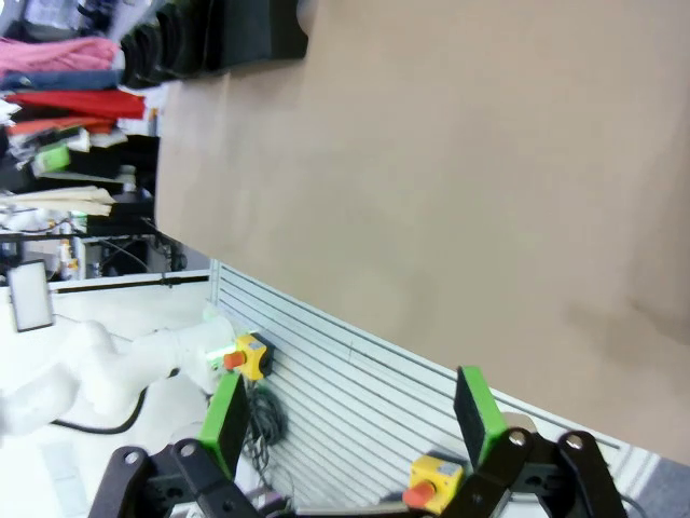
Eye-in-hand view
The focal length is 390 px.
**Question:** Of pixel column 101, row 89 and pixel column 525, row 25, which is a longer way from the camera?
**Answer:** pixel column 101, row 89

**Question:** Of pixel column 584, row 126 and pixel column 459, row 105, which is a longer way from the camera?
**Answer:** pixel column 459, row 105

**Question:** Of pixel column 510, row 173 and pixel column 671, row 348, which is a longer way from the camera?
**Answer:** pixel column 510, row 173

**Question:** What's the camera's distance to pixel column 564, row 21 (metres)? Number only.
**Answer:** 0.284

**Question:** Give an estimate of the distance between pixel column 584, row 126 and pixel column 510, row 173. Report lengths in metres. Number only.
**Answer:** 0.087

